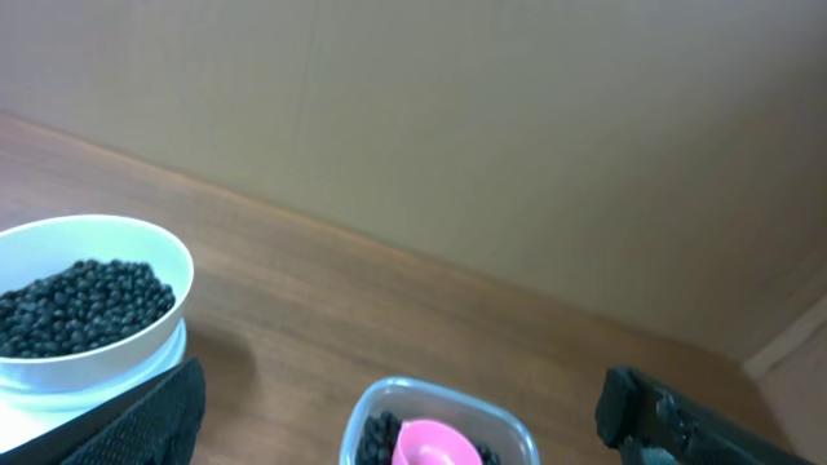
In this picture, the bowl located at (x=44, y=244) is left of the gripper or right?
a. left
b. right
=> a
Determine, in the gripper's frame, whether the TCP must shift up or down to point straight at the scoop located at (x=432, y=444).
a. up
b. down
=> b
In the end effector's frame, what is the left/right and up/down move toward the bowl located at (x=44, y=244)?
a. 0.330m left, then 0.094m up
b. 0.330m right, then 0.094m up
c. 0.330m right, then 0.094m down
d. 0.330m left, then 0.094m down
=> d
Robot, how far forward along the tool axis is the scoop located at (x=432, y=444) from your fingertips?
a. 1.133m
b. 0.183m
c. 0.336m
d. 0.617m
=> b
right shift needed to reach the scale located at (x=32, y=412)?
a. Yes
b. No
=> b
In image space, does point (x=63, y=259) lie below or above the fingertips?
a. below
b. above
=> b
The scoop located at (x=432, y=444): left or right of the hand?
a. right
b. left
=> a
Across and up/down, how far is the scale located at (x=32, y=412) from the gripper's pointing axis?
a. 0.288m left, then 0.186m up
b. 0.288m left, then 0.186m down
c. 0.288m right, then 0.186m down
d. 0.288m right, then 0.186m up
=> b
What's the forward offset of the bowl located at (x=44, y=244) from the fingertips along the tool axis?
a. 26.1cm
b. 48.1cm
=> a
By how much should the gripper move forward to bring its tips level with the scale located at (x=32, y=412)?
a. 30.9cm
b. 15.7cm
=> b
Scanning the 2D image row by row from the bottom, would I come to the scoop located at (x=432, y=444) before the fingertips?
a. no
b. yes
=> b
